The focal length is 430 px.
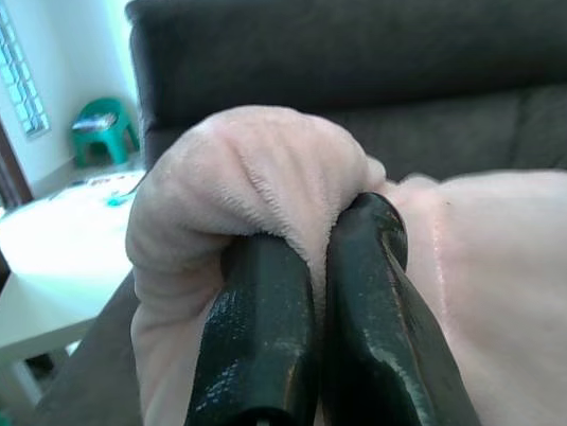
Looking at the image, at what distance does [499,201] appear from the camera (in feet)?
0.380

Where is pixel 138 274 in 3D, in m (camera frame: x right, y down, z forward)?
(-0.037, 0.016, 0.111)

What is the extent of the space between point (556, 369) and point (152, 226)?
8.9cm

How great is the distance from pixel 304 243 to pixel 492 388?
5.5cm

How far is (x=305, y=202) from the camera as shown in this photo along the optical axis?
0.251 ft

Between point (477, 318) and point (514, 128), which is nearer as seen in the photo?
point (477, 318)

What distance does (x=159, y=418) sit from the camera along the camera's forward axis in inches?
4.72

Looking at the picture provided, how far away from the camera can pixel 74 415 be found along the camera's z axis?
0.402 m

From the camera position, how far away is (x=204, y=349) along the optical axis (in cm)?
6.3

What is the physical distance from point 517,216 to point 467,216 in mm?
12

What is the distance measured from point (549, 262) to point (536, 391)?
1.14 inches

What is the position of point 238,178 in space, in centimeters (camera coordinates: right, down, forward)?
(-0.8, -0.6, 7.6)

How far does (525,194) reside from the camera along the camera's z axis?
0.381 ft

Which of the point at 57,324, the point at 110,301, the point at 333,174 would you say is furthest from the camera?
the point at 57,324

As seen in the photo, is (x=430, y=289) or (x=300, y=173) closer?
(x=300, y=173)

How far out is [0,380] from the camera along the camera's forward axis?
874mm

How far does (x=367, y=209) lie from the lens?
0.277 ft

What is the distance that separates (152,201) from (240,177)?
2.1cm

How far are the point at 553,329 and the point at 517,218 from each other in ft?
0.093

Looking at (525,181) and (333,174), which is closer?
(333,174)

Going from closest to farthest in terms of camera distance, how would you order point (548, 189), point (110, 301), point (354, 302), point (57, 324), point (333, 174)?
point (354, 302), point (333, 174), point (548, 189), point (110, 301), point (57, 324)

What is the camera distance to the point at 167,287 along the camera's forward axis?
0.109 meters

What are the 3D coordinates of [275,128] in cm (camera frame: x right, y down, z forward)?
(-0.2, -1.7, 8.4)
